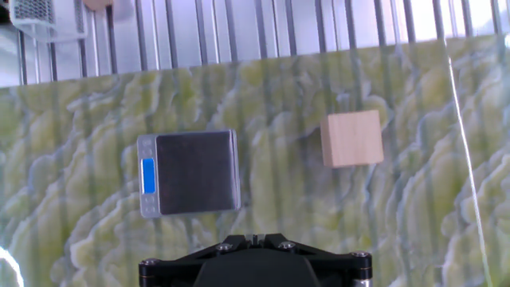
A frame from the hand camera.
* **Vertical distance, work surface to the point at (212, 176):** 3 centimeters
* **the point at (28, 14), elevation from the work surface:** 5 centimeters
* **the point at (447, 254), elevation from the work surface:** 0 centimeters
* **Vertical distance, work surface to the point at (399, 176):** 0 centimeters
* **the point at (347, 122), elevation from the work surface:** 6 centimeters
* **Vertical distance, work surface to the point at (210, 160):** 3 centimeters
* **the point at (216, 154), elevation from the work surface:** 3 centimeters
